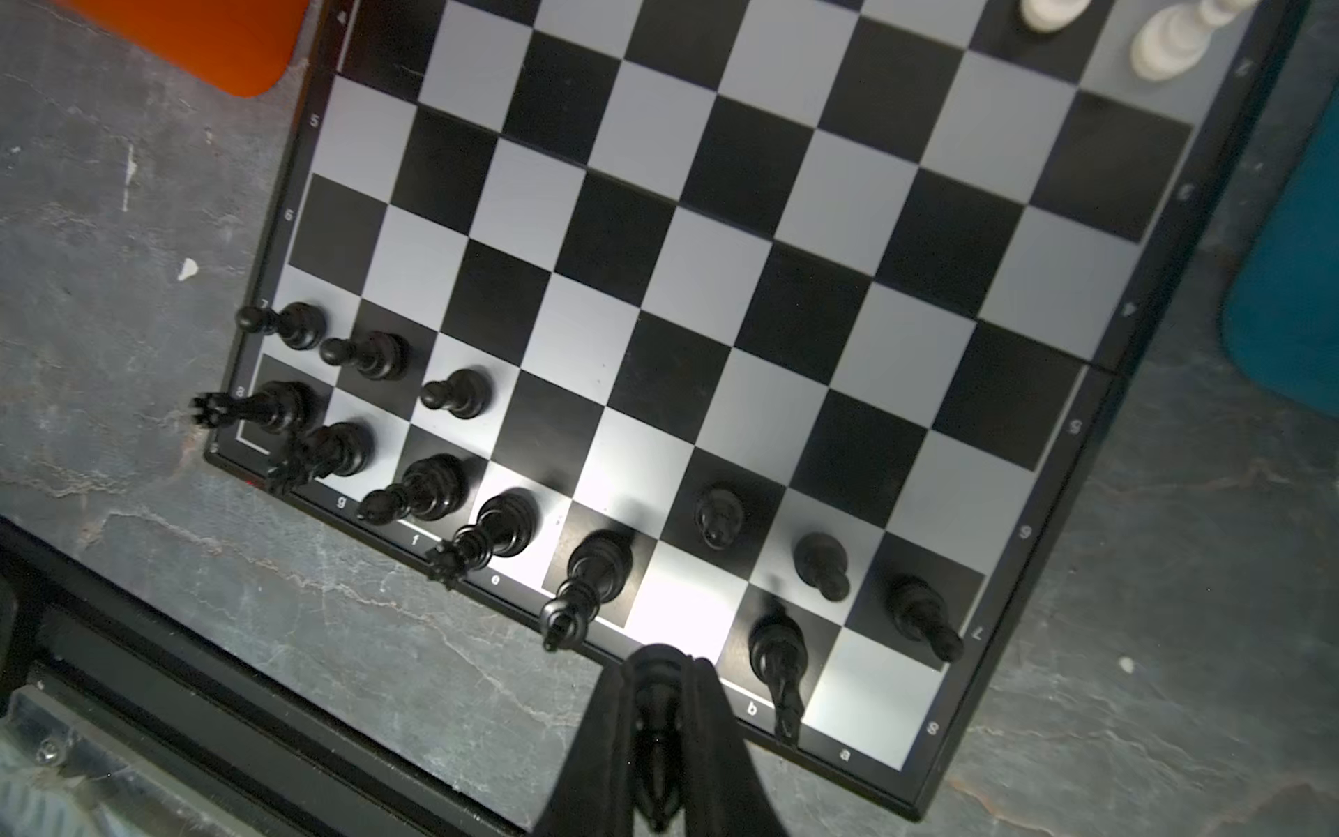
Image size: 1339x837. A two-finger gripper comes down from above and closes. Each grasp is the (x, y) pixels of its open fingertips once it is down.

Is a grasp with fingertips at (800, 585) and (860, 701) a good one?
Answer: No

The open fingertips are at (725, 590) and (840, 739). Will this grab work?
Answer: Yes

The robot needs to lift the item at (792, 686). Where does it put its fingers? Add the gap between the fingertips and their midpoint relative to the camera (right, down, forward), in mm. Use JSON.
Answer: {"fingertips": [[718, 669], [836, 651]], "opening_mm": 36, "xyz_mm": [37, 70, 143]}

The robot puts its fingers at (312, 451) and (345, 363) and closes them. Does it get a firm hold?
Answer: No

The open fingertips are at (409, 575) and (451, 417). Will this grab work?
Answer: Yes

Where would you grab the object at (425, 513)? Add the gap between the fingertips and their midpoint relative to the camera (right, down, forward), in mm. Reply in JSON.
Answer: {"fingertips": [[401, 575], [451, 414]], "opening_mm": 55, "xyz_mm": [-75, 25, 155]}

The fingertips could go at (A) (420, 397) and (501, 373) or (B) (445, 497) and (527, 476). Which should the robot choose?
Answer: A

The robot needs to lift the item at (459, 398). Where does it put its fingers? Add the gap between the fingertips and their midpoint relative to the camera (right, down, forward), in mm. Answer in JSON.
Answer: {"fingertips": [[399, 391], [531, 398]], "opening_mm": 46, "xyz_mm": [-62, -6, 154]}

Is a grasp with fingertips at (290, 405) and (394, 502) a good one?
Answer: No

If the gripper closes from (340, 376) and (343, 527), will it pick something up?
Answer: Yes

